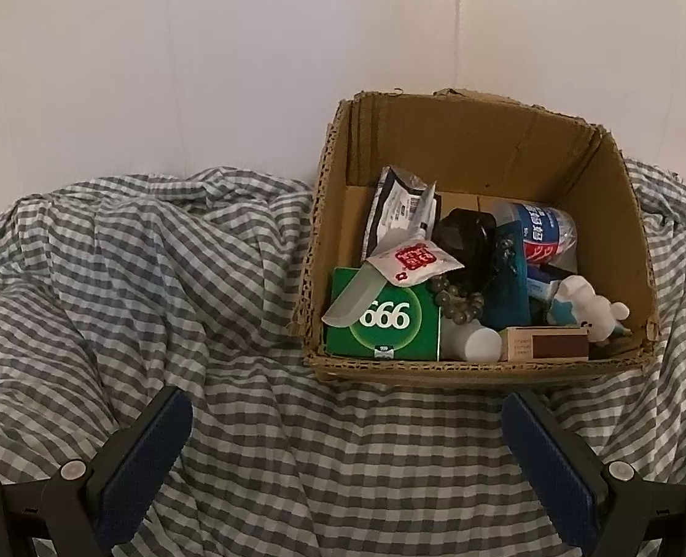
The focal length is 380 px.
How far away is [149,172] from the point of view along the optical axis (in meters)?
0.495

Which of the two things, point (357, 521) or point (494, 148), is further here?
point (494, 148)

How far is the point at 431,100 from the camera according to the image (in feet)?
0.988

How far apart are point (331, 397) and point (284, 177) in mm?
320

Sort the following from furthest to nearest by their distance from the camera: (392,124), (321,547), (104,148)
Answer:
(104,148) → (392,124) → (321,547)

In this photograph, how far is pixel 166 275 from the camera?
33.9cm

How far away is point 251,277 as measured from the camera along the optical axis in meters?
0.370

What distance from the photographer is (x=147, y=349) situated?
319 mm

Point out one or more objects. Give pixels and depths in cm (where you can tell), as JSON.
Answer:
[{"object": "bead bracelet", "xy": [456, 299]}, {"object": "wrinkled grey-and-white checked cloth", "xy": [238, 292], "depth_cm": 36.0}, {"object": "open cardboard box", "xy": [484, 381]}, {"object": "brown matchbox-like box", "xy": [544, 343], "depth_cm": 25.0}, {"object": "water bottle", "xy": [542, 230]}, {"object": "white figurine", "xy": [593, 310], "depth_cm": 26.1}]

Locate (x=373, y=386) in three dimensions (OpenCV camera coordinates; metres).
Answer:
(0.027, 0.094, 0.321)

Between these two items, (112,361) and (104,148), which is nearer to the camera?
(112,361)

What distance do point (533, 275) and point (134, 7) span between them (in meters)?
0.549

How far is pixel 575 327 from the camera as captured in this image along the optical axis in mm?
259

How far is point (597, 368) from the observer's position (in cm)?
22.1

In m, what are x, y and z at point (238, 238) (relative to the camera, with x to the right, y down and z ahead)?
(-0.113, -0.043, 0.397)

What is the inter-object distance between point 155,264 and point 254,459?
0.207m

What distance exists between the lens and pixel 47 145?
0.437m

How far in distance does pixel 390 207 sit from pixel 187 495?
0.317 m
